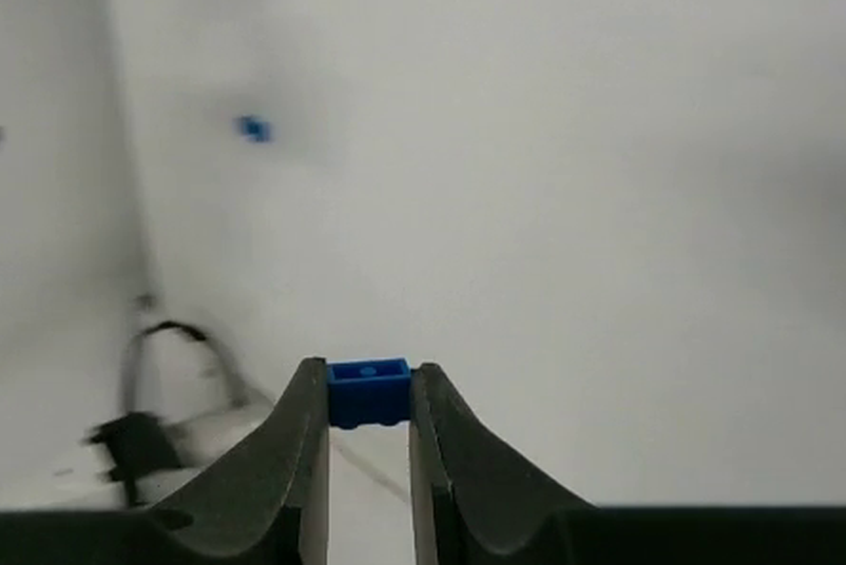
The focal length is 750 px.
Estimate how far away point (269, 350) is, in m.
0.702
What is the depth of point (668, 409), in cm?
37.2
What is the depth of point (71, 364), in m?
1.026
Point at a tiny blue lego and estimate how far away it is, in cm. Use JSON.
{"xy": [365, 390], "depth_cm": 13.1}
